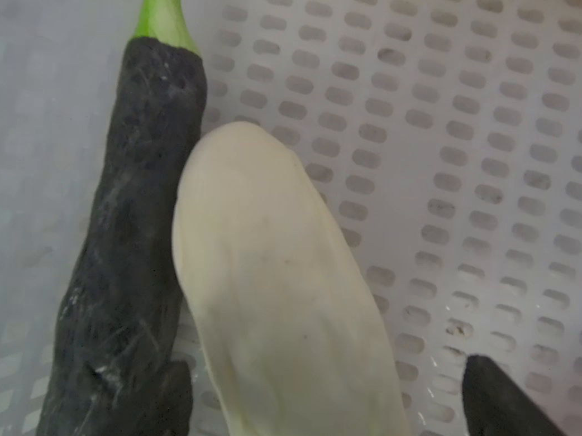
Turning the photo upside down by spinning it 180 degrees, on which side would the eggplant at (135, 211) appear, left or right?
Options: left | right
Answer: right
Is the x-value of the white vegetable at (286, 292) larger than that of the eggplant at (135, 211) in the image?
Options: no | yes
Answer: yes
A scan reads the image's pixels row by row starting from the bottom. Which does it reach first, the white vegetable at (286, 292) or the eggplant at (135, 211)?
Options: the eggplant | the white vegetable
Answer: the white vegetable
